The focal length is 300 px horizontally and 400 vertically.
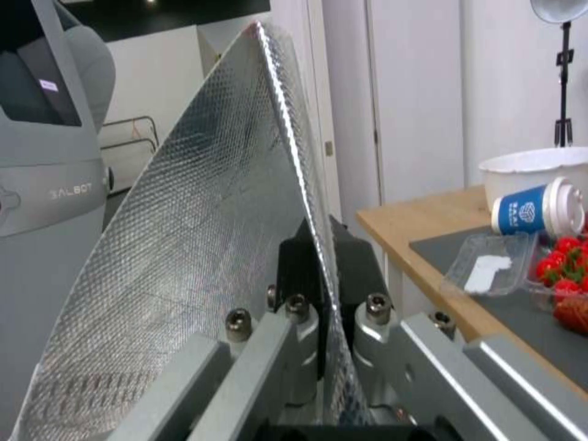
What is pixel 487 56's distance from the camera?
1133mm

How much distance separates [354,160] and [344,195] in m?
0.125

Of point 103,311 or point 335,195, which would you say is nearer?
point 103,311

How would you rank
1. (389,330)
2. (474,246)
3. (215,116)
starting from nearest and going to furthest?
(389,330)
(215,116)
(474,246)

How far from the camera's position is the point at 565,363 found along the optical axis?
28.6 centimetres

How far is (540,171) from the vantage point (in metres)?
0.567

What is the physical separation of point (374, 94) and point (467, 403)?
1.285m

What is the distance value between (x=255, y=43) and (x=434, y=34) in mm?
1319

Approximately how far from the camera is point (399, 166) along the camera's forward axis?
1289 mm

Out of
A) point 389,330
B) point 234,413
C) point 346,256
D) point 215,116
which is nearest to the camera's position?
point 234,413

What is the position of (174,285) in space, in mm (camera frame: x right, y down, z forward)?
(-65, 26, 158)

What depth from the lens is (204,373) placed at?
0.074 metres

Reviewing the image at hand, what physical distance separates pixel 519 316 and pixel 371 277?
358 mm

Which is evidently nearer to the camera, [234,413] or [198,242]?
[234,413]

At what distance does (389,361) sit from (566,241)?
1.718 feet

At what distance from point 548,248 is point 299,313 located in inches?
21.57

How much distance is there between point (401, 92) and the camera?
1.227 metres

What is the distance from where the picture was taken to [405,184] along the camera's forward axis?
130.8 centimetres

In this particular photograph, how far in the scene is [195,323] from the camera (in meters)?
0.161

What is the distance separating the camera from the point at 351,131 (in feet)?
4.203

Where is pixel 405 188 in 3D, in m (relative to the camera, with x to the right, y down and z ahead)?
(0.480, -0.108, 1.311)

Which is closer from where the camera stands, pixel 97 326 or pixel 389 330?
pixel 389 330

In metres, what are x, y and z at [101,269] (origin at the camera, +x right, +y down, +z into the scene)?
(-0.097, 0.018, 0.148)
